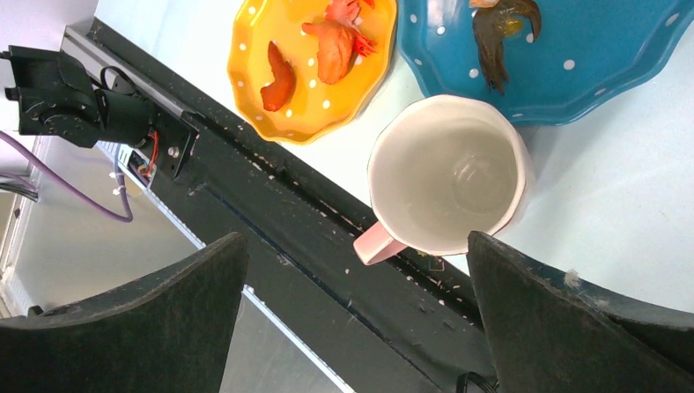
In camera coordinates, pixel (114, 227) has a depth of 56.4 cm.
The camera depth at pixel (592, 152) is 25.1 cm.
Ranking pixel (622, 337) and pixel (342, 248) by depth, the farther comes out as pixel (342, 248).
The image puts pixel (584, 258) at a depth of 25.2 cm.
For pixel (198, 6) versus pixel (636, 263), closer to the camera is pixel (636, 263).
